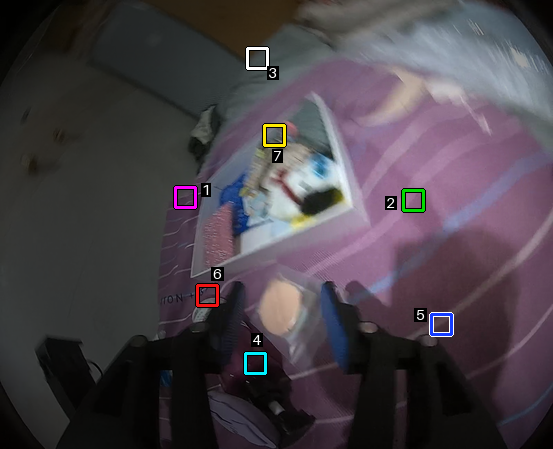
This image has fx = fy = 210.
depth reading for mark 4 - 14.2 cm
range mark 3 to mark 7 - 68.4 cm
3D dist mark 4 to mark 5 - 13.4 cm
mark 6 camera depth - 30.8 cm
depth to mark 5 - 9.0 cm
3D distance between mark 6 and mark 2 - 30.1 cm
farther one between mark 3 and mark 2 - mark 3
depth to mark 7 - 26.3 cm
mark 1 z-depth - 54.1 cm
